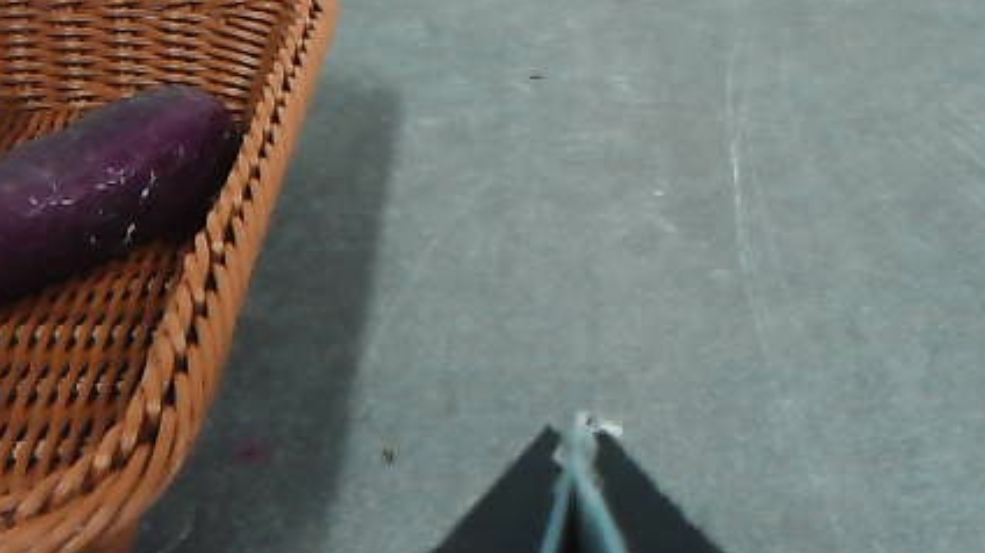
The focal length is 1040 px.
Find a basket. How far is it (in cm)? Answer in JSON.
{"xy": [42, 419], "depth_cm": 27.2}
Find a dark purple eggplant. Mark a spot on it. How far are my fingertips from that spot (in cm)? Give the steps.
Where the fingertips would meet: at (584, 449), depth ≈ 13.4 cm
Dark purple eggplant: at (59, 205), depth ≈ 29.4 cm
Forward = object depth - fingertip depth = 29.4 - 13.4 = 16.0 cm
Right of the fingertips ≈ -14.7 cm
Down from the fingertips ≈ -3.8 cm
Straight-line distance = √(forward² + right² + down²) = √(16.0² + (-14.7)² + (-3.8)²) = 22.1 cm
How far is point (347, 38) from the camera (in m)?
0.50
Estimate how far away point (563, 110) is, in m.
0.46
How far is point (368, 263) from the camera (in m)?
0.35
